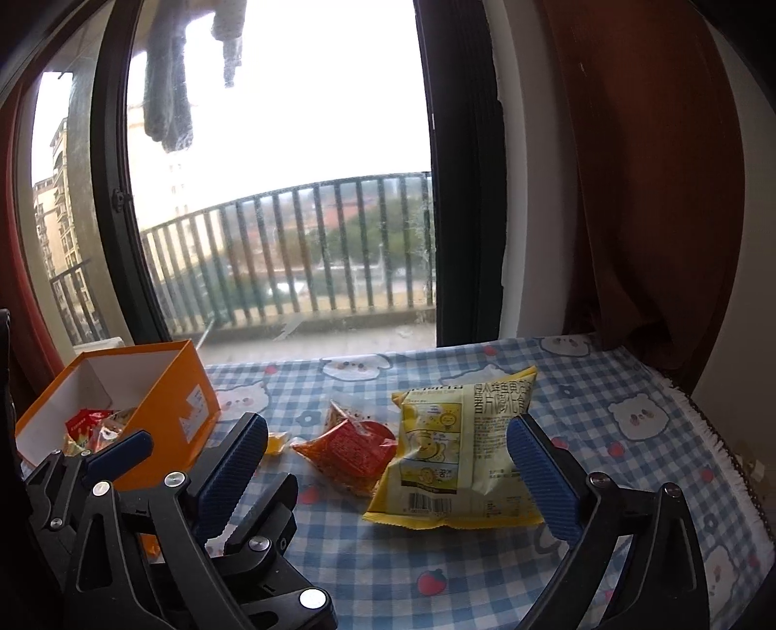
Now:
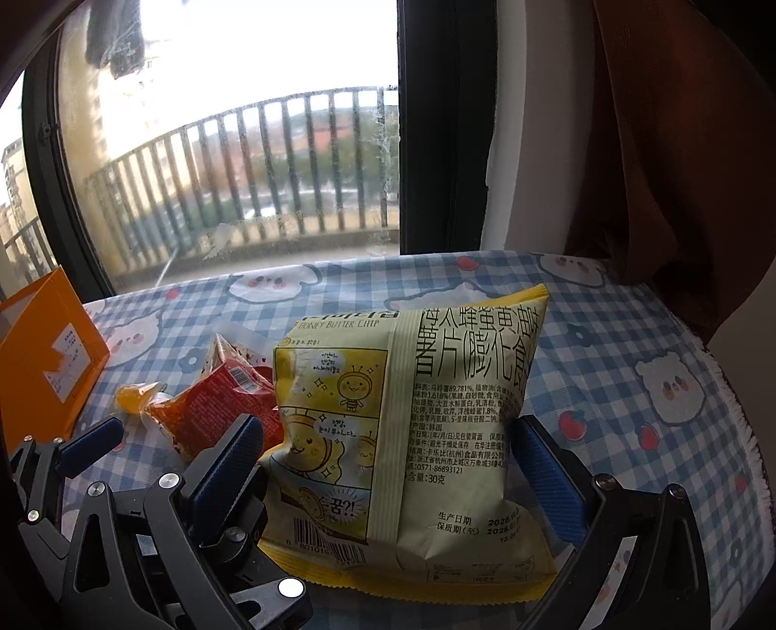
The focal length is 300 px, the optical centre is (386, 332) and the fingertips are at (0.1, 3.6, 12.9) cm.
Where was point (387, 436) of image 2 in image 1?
[465, 440]
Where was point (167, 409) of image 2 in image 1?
[308, 447]
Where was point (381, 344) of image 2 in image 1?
[458, 401]
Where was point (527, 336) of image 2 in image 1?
[524, 393]
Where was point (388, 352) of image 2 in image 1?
[462, 404]
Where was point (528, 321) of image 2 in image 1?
[524, 386]
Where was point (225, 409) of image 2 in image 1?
[354, 444]
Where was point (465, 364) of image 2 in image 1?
[496, 408]
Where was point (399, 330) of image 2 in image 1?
[465, 394]
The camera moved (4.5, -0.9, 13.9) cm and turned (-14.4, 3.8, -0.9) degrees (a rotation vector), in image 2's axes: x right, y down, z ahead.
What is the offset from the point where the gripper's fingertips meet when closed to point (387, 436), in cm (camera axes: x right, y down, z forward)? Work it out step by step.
In image 1: (465, 440)
Lens distortion: too large to triangulate
Depth by eye ≈ 10.1 cm
Right of the camera ≈ 0.0 cm
Down from the camera ≈ 3.7 cm
From the fingertips = (right, down, depth) - fingertips = (0.0, 3.7, 10.1) - (0.1, 3.6, 12.9) = (-0.1, 0.1, -2.8) cm
Is that point where the fingertips would close? maybe
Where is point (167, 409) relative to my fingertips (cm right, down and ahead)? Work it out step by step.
In image 1: (308, 447)
Lens distortion: too large to triangulate
Depth by eye ≈ 14.6 cm
Right of the camera ≈ -13.8 cm
Down from the camera ≈ 4.8 cm
From the fingertips = (right, down, depth) - fingertips = (-13.8, 4.8, 14.6) - (0.1, 3.6, 12.9) = (-13.9, 1.2, 1.7) cm
Is that point where the fingertips would close? no
